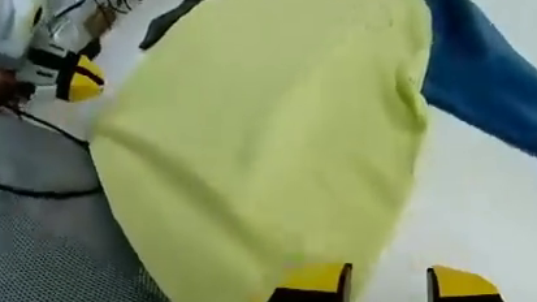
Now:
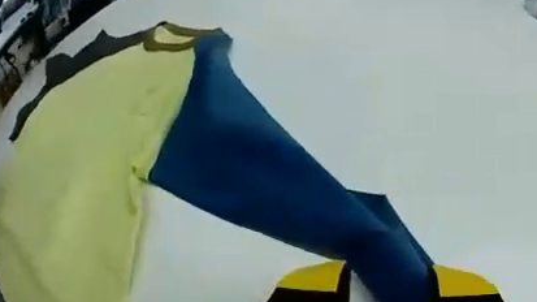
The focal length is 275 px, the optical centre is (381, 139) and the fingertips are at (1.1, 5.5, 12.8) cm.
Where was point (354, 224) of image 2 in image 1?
out of view
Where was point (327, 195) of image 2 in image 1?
out of view
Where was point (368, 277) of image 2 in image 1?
out of view
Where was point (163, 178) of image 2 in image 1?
[439, 96]
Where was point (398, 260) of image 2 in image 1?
out of view
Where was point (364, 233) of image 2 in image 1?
out of view
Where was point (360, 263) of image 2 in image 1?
out of view
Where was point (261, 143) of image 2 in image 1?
[528, 78]
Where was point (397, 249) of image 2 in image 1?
out of view
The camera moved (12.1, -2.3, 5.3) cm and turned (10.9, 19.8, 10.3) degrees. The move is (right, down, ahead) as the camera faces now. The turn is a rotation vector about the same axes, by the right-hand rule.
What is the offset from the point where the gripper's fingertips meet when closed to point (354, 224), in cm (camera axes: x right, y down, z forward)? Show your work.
Same point in image 1: out of view, so can't triangulate
Estimated depth ≈ 14.9 cm
Right of the camera ≈ -1.5 cm
Down from the camera ≈ 4.8 cm
Offset = (right, down, depth) - fingertips = (-1.5, 4.8, 14.9) - (1.1, 5.5, 12.8) = (-2.6, -0.7, 2.1) cm
Between the fingers? no
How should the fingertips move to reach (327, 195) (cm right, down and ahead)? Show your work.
Same point in image 1: out of view, so can't triangulate
Estimated depth ≈ 15.9 cm
Right of the camera = (x - centre x) * depth / focal length = (327 - 381) * 15.9 / 275 = -3.1 cm
Down from the camera = (y - centre y) * depth / focal length = (195 - 139) * 15.9 / 275 = 3.2 cm
Offset = (right, down, depth) - fingertips = (-3.1, 3.2, 15.9) - (1.1, 5.5, 12.8) = (-4.2, -2.3, 3.1) cm
Between the fingers? no
